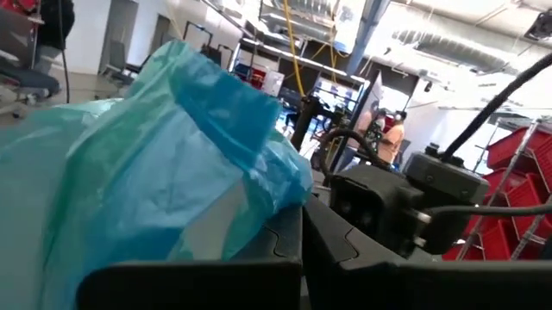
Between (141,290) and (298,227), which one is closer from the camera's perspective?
(141,290)

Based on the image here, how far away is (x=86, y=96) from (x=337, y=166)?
4.920 metres

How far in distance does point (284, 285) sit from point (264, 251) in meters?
0.027

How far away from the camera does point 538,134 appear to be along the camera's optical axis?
1830 mm

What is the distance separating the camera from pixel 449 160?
23.2 cm

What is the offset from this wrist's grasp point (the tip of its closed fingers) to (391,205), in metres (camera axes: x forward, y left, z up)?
(0.080, -0.067, -0.013)

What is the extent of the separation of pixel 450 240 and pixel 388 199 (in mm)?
93

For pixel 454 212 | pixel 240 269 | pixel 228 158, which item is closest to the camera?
pixel 240 269

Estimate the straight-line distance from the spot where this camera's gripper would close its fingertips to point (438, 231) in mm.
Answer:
175

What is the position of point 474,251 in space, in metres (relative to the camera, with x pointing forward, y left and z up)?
(2.034, -1.447, -0.695)

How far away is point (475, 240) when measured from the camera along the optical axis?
6.748 feet

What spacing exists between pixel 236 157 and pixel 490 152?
2.788m

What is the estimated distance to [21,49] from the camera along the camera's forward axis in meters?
3.016

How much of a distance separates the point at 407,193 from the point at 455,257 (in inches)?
97.58

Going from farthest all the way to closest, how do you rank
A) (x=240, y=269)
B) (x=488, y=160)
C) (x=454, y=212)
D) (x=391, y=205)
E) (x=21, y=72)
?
(x=21, y=72) → (x=488, y=160) → (x=454, y=212) → (x=391, y=205) → (x=240, y=269)

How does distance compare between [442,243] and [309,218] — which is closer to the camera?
[309,218]

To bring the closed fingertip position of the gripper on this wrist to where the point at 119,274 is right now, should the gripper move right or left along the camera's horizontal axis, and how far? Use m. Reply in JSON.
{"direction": "left", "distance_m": 0.030}

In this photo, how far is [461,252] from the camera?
6.910ft

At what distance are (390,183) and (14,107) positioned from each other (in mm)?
4364

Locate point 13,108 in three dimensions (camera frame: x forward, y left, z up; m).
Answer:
(3.147, 3.016, 0.556)

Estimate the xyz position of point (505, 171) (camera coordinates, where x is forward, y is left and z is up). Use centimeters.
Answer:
(196.8, -162.2, -10.1)

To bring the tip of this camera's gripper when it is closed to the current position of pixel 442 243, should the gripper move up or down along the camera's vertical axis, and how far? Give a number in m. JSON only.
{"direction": "down", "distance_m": 0.053}

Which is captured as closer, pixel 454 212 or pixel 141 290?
pixel 141 290

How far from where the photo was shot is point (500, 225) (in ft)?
6.082

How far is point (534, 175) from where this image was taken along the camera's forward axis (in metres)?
1.754

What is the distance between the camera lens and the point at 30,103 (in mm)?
3408

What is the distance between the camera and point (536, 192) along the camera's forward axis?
167.0 cm
